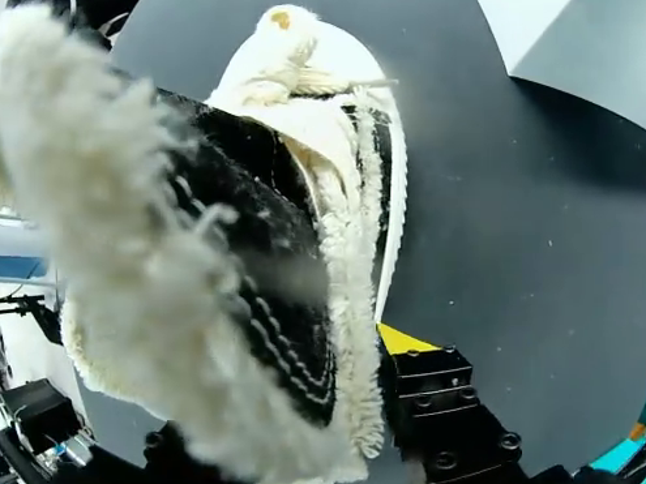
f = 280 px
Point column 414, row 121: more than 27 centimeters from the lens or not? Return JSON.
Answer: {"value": false}
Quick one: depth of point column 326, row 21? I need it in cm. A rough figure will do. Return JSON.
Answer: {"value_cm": 15}
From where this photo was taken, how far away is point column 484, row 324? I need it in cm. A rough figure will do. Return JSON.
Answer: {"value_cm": 14}
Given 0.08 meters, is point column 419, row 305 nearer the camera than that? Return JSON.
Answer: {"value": false}
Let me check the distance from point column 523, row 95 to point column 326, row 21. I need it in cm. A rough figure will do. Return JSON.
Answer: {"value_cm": 15}
